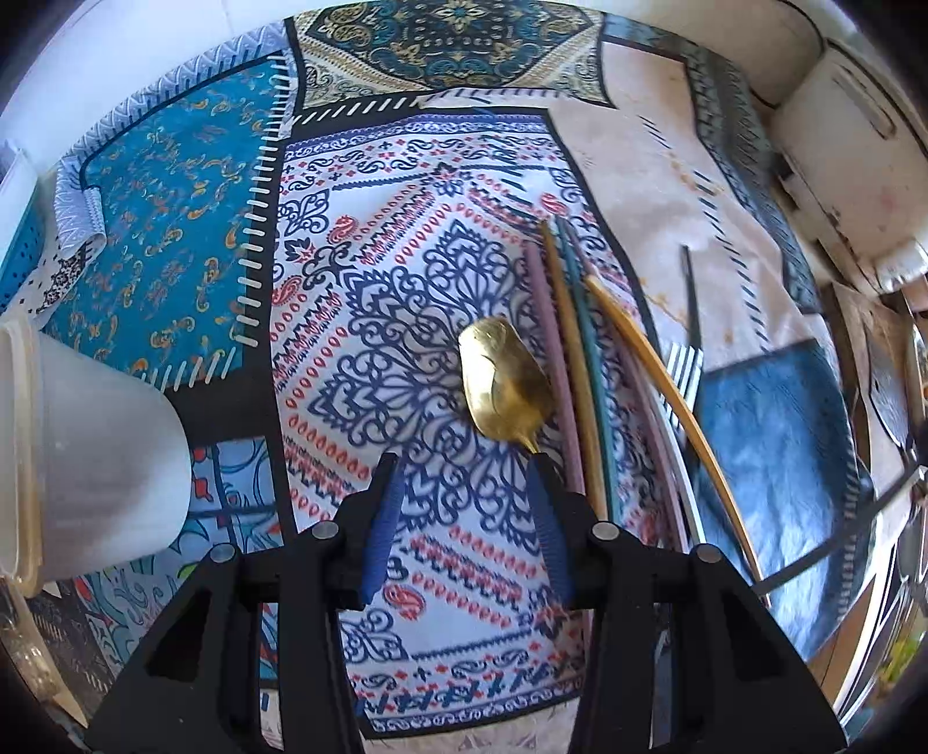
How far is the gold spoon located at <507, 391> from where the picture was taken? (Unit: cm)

The camera is 12.9 cm from the gold spoon located at <507, 391>.

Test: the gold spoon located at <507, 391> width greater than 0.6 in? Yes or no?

yes

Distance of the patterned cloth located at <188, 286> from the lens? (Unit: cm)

That's 13.7 cm.

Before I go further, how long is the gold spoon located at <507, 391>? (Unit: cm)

That's around 5.2 cm.

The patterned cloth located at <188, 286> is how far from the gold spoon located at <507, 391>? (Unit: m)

About 0.164 m.

